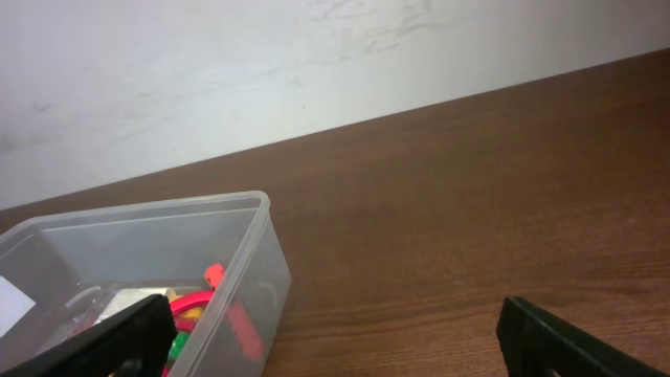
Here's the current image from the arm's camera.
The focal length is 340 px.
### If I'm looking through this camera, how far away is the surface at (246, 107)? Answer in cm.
60.3 centimetres.

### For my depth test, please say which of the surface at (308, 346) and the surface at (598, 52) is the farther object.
The surface at (598, 52).

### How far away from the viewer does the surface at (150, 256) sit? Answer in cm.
36.5 centimetres.

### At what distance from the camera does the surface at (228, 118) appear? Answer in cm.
61.4 centimetres.

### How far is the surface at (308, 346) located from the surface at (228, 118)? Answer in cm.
45.5 centimetres.

